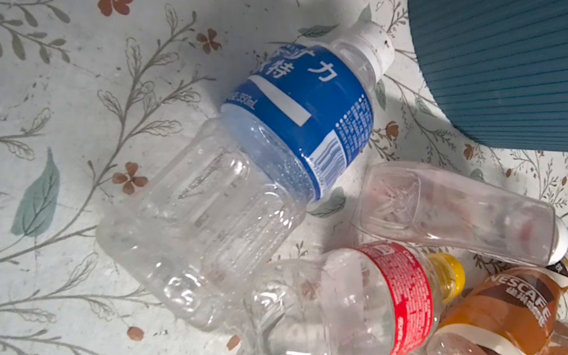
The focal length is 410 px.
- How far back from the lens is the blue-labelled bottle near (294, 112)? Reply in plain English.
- I'd estimate 177 mm.
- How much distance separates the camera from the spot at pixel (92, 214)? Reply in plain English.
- Maybe 205 mm.
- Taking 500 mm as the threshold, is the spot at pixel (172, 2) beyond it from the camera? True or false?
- False
